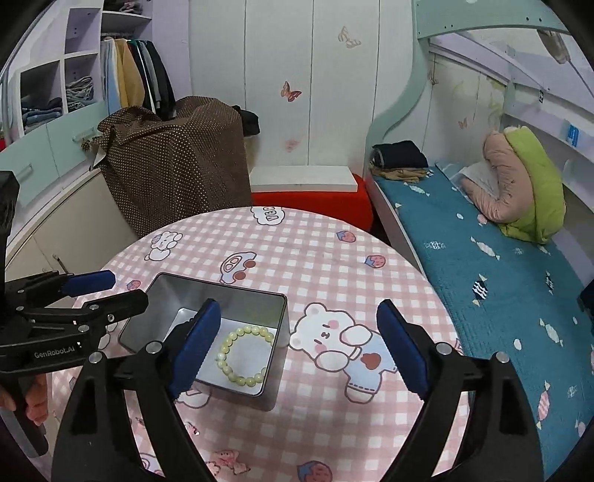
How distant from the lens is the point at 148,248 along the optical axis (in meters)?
0.346

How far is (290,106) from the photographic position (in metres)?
1.211

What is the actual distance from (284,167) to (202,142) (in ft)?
2.540

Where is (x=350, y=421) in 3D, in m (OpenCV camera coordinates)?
(0.048, 0.162, 0.156)

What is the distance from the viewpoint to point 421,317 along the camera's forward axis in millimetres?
239

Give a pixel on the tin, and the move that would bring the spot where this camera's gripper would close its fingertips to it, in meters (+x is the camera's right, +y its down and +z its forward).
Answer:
(223, 293), offset (-0.072, 0.014, 0.080)

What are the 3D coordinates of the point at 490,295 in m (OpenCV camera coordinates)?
(0.660, 0.184, 0.556)

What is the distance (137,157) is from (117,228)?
36.0 centimetres

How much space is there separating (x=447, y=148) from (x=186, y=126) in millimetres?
1599

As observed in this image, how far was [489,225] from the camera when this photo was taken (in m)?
0.862

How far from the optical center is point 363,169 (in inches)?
57.04

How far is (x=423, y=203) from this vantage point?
1.000 metres

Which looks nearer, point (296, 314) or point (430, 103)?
point (296, 314)

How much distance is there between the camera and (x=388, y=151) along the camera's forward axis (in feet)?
3.799

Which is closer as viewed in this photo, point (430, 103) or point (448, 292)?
point (448, 292)

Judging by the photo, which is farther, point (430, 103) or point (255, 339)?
point (430, 103)

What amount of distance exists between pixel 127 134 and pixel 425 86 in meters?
1.630

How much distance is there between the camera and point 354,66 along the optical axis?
1025 millimetres
